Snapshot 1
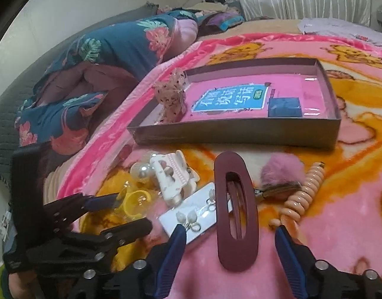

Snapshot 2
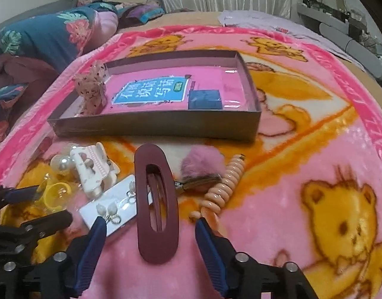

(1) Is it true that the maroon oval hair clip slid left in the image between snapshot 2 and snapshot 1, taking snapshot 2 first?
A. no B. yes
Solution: A
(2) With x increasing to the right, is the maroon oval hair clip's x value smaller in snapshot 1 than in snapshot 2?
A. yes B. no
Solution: B
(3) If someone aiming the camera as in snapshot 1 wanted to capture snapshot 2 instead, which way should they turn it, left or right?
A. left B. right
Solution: B
